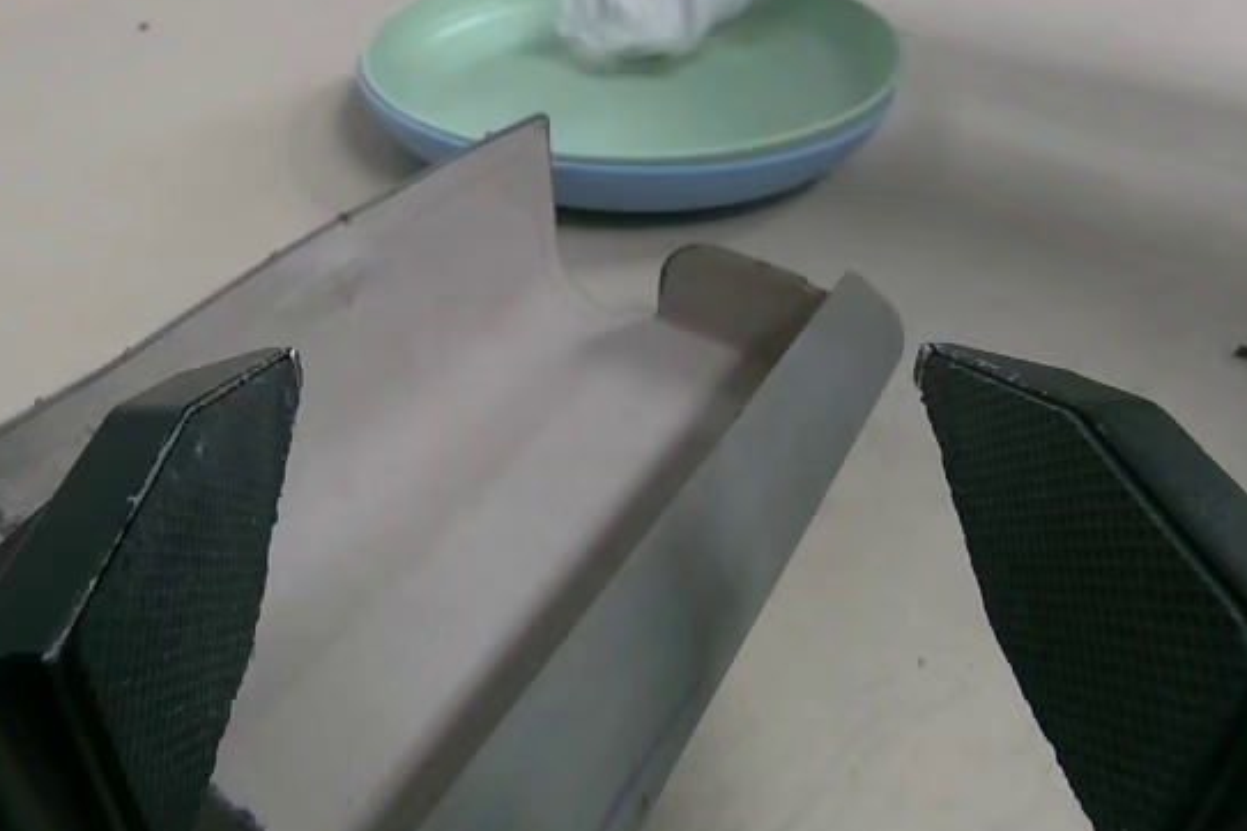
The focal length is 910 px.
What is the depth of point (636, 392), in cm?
21.2
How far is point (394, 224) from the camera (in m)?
0.192
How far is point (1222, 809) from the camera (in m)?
0.063
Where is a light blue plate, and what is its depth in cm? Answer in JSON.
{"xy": [718, 176], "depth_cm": 26.7}
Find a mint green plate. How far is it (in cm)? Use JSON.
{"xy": [488, 33], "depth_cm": 39.2}
